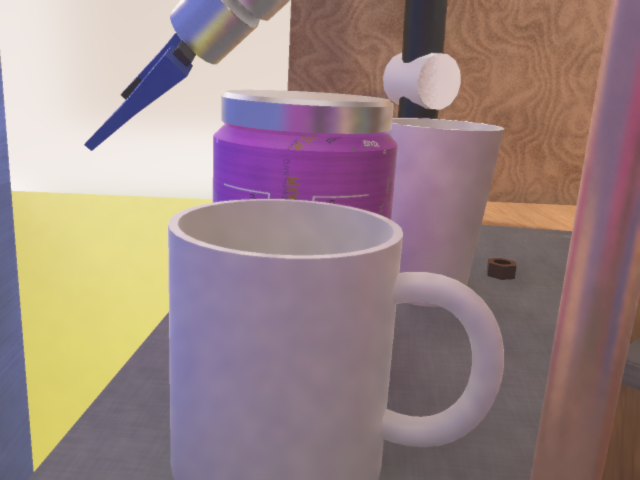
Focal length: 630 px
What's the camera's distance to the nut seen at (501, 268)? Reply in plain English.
Depth: 17.6 inches.
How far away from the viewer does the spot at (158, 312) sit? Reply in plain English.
Estimated at 102.8 inches.
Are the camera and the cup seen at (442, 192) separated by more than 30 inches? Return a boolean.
false
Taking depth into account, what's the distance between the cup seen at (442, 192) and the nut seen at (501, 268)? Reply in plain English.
roughly 4.4 inches
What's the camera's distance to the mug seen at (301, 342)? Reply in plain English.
Close to 7.1 inches.
